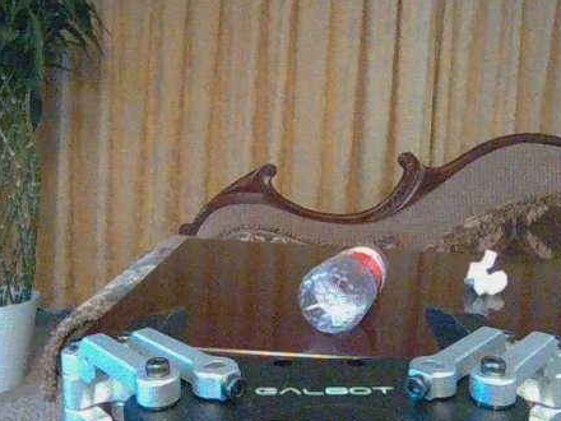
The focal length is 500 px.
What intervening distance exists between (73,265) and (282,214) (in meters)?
1.265

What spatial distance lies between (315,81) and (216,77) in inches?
19.52

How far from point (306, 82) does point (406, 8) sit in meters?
0.599

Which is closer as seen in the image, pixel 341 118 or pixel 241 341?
pixel 241 341

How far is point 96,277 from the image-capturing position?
258.4 cm

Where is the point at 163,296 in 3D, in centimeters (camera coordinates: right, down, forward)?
(-12.8, 9.4, 55.4)

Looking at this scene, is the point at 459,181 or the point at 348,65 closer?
the point at 459,181

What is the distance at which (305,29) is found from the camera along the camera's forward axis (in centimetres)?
244.5

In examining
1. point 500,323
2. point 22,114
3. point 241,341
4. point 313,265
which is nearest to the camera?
point 241,341

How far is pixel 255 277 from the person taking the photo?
25.58 inches

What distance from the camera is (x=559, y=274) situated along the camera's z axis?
2.391 feet

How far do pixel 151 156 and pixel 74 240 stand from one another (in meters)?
0.590

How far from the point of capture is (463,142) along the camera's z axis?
2542 mm

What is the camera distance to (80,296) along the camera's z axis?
8.522ft

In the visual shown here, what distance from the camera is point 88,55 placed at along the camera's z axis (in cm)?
242.6

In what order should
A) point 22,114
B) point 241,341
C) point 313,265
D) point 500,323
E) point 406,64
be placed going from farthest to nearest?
point 406,64, point 22,114, point 313,265, point 500,323, point 241,341

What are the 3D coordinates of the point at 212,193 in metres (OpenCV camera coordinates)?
(-0.345, -0.089, 2.540)

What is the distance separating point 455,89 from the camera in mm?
2507

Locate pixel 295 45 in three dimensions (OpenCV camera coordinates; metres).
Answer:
(0.072, -0.818, 2.458)

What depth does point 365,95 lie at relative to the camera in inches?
97.40

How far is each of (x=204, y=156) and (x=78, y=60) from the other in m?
0.780

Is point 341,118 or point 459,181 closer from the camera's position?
point 459,181

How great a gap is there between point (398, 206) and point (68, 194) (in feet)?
5.349
